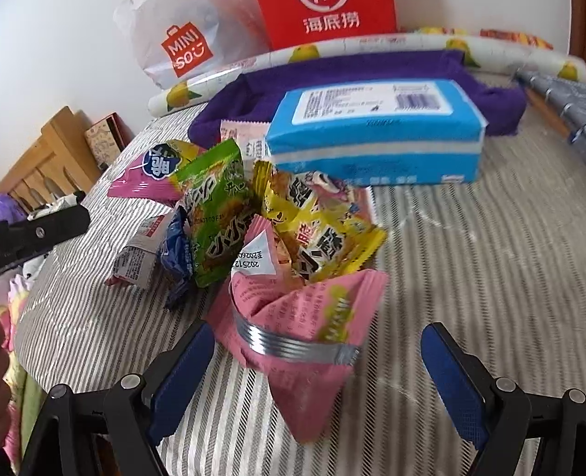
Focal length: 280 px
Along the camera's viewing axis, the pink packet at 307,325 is 9.9 cm out.
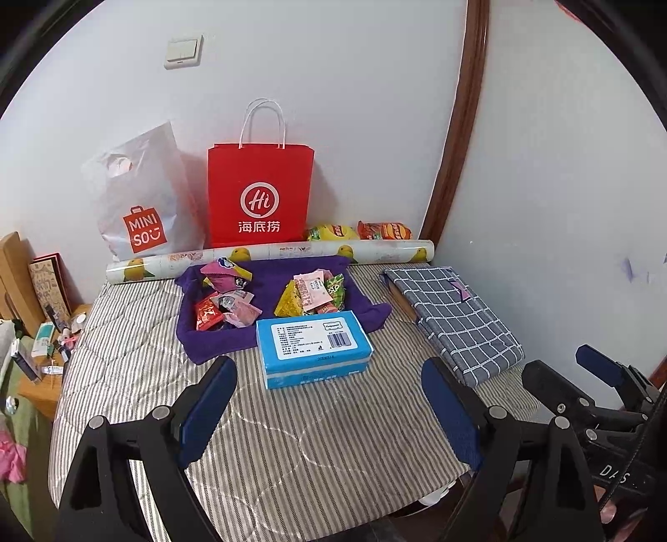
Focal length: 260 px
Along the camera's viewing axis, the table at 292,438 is 28.6 cm out.
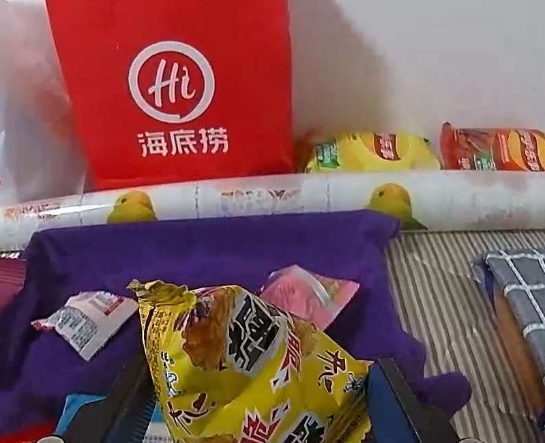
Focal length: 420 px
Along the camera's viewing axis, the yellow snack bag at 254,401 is 9.5 cm out.
